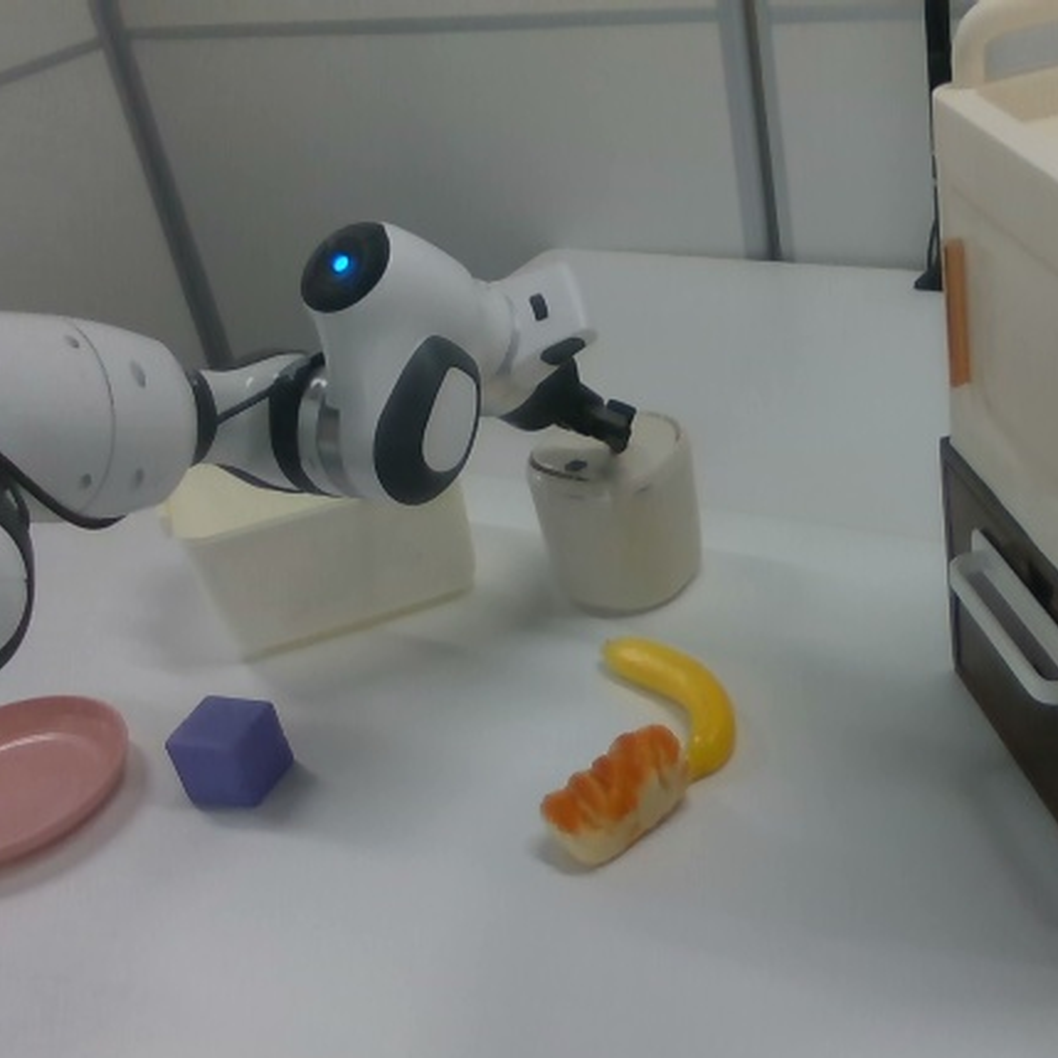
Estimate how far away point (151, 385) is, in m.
0.790
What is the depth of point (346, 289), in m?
0.955
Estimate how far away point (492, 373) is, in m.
1.059
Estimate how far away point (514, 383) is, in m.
1.080
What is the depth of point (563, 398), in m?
1.138
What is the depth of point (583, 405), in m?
1.160
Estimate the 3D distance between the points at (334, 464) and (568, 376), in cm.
21.7
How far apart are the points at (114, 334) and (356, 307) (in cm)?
18.8
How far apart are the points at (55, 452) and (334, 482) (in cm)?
26.7
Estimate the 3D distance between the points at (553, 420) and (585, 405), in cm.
3.2
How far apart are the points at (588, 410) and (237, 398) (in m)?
0.273
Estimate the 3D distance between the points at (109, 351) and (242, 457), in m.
0.242
